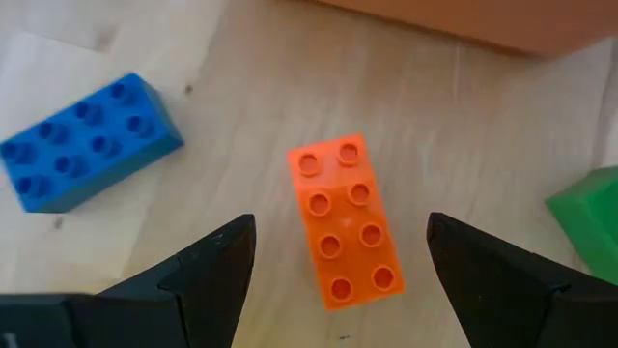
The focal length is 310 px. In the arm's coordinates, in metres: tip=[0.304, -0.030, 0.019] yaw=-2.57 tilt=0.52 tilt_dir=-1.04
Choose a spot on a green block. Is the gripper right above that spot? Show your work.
Green block: at (587, 209)
Where the gripper would land: (338, 231)
Gap right in the picture ~ 0.099 m
Gap up in the picture ~ 0.008 m
Picture right, in the arm's axes = (cos(yaw), sin(yaw)) = (cos(-2.57), sin(-2.57)) = (-0.841, -0.541)
Picture up, in the arm's axes = (-sin(yaw), cos(yaw)) = (0.541, -0.841)
Move = gap right * picture right + gap up * picture up = 0.099 * (-0.841, -0.541) + 0.008 * (0.541, -0.841) = (-0.079, -0.060) m
New position = tip + move = (0.304, -0.030) + (-0.079, -0.060) = (0.225, -0.090) m
Length of the move = sqrt((-0.079)**2 + (-0.060)**2) = 0.099 m
Lined up (within 0.02 m)? 0.099 >= 0.02, so no
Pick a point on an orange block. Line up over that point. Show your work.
Orange block: at (345, 221)
Where the gripper would land: (338, 231)
Gap right in the picture ~ 0.003 m
Gap up in the picture ~ 0.003 m
Picture right, in the arm's axes = (cos(yaw), sin(yaw)) = (cos(-2.57), sin(-2.57)) = (-0.841, -0.541)
Picture up, in the arm's axes = (-sin(yaw), cos(yaw)) = (0.541, -0.841)
Move = gap right * picture right + gap up * picture up = 0.003 * (-0.841, -0.541) + 0.003 * (0.541, -0.841) = (-0.001, -0.004) m
New position = tip + move = (0.304, -0.030) + (-0.001, -0.004) = (0.303, -0.034) m
Length of the move = sqrt((-0.001)**2 + (-0.004)**2) = 0.004 m
Lined up already (within 0.02 m)? 0.004 < 0.02, so yes
